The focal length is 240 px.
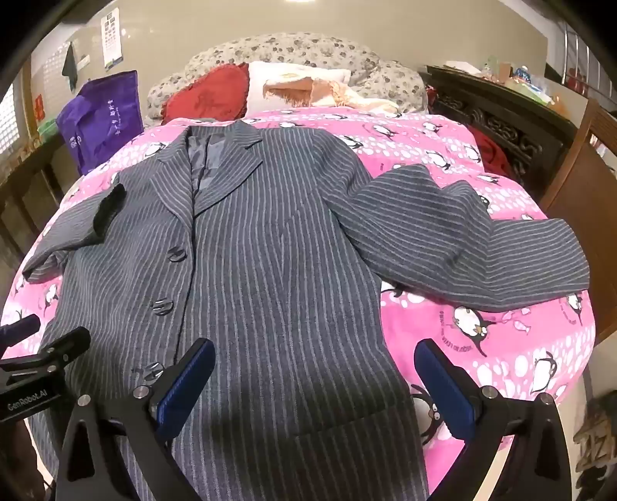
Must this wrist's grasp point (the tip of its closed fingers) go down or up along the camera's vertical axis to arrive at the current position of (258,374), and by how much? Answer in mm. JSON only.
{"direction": "down", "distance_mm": 40}

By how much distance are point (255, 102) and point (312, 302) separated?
865 millimetres

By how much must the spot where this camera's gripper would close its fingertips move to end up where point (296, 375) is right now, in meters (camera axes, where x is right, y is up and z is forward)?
(-0.011, -0.041, 0.036)

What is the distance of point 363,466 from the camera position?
0.380 ft

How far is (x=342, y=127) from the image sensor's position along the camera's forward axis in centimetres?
40.5

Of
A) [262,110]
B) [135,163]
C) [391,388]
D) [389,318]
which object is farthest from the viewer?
[262,110]

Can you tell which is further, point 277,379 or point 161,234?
point 161,234

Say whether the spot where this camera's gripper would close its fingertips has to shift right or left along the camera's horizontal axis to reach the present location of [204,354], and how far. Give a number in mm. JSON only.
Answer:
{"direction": "left", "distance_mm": 48}

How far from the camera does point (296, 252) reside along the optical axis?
0.792ft

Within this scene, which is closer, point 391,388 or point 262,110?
point 391,388

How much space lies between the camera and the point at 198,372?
8.6 cm

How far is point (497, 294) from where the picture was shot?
0.205 meters

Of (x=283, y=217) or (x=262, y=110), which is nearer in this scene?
(x=283, y=217)

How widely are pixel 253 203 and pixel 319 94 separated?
626 millimetres

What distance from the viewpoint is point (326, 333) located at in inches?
7.44

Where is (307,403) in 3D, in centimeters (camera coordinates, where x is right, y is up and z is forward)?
(-0.2, -9.3, 15.0)

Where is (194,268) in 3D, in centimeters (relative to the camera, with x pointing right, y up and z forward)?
(-11.8, 0.4, 22.4)

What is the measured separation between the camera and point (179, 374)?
0.243 ft

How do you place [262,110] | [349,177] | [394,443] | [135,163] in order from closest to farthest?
[394,443]
[349,177]
[135,163]
[262,110]

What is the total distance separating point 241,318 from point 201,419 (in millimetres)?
92

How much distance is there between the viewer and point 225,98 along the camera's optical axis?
27.98 inches

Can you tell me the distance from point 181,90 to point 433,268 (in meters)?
1.116

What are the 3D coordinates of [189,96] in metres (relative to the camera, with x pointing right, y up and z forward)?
(-0.495, 0.718, 0.677)

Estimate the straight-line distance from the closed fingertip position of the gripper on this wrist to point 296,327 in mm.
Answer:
65

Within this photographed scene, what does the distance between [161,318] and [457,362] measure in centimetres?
27.5

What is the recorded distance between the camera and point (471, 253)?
0.694ft

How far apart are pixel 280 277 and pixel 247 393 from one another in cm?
10.9
